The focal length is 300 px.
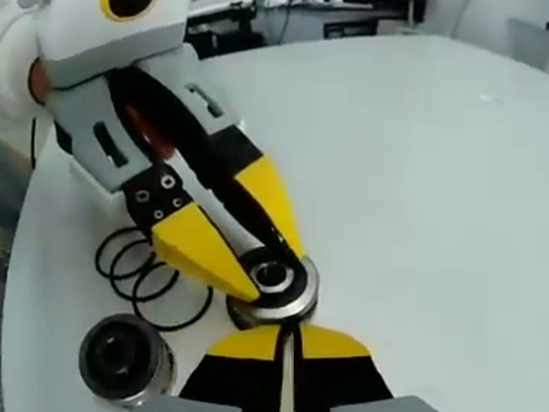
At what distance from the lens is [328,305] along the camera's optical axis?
138 mm

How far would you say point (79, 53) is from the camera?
90mm

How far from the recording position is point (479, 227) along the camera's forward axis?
0.16 metres

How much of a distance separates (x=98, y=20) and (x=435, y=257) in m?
0.20

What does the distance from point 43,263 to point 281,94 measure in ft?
1.06

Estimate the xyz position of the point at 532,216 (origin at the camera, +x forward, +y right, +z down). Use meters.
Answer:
(0.163, 0.188, 0.013)

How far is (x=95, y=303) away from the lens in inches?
5.56

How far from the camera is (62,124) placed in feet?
0.33

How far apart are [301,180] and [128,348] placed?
0.519 ft

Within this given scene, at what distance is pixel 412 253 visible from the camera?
15.6 centimetres

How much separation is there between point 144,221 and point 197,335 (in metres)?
0.06

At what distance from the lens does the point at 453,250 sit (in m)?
0.15

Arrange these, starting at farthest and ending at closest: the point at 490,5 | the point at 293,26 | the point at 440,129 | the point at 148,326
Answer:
the point at 293,26 → the point at 490,5 → the point at 440,129 → the point at 148,326

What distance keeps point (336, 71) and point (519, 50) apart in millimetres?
1145

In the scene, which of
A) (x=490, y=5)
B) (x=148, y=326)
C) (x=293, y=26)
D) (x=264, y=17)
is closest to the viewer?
(x=148, y=326)

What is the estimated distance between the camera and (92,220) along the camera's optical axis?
0.20 m

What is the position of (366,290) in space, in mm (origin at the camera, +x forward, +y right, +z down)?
(142, 45, 43)

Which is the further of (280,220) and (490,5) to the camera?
(490,5)

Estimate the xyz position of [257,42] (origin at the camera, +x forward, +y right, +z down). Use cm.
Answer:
(236.2, -16.2, -141.6)

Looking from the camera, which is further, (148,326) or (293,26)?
(293,26)

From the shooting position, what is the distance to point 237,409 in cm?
5.5

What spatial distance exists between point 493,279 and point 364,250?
79 mm

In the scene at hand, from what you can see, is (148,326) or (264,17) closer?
(148,326)
